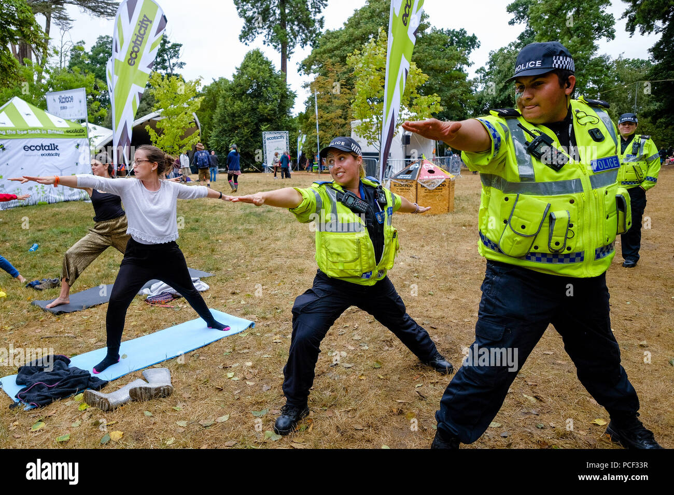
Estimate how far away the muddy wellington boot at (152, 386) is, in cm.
384.8
